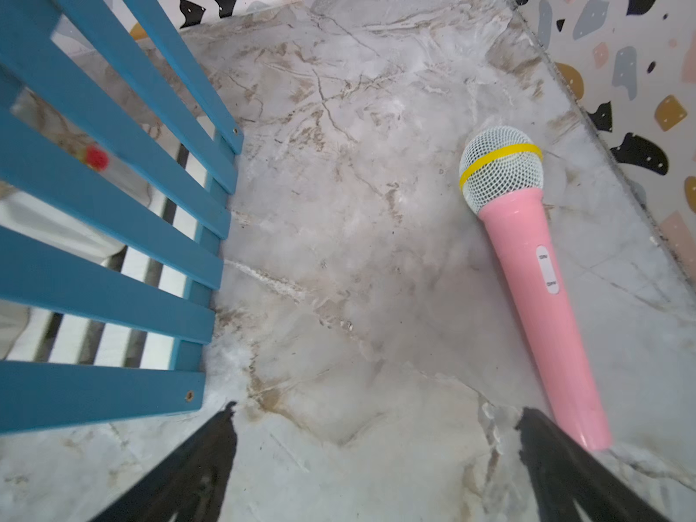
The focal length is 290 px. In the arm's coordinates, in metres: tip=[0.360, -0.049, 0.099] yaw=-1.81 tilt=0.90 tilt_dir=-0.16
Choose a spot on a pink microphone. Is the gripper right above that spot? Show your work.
Pink microphone: at (537, 272)
Going straight down, the gripper lands at: (394, 415)
Offset right in the picture ≈ 0.083 m
Offset up in the picture ≈ 0.069 m
Picture right, in the arm's axes = (cos(yaw), sin(yaw)) = (cos(-1.81), sin(-1.81)) = (-0.237, -0.972)
Picture up, in the arm's axes = (-sin(yaw), cos(yaw)) = (0.972, -0.237)
Move = offset right * picture right + offset up * picture up = 0.083 * (-0.237, -0.972) + 0.069 * (0.972, -0.237) = (0.047, -0.097) m
Goal = tip + move = (0.360, -0.049) + (0.047, -0.097) = (0.407, -0.146) m
Distance to move = sqrt(0.047^2 + (-0.097)^2) = 0.108 m
Lined up (within 0.02 m)? 0.108 >= 0.02, so no
